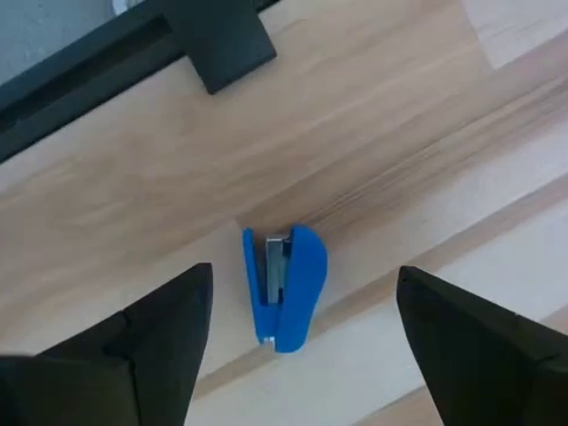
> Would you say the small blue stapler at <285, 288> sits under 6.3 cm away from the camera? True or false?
false
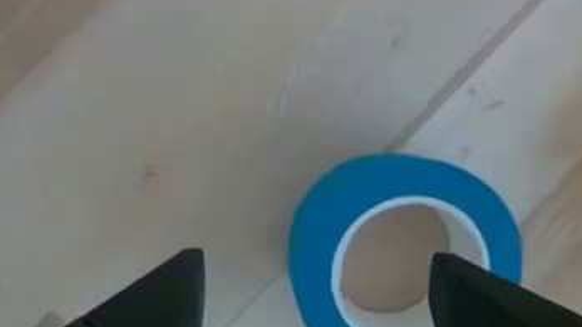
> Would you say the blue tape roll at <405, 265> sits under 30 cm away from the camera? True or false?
true
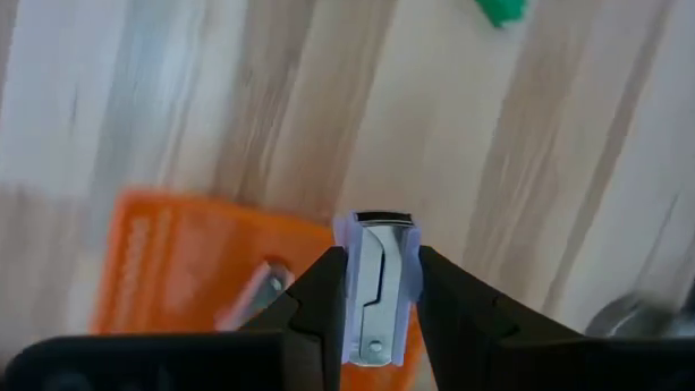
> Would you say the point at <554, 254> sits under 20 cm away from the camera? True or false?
false
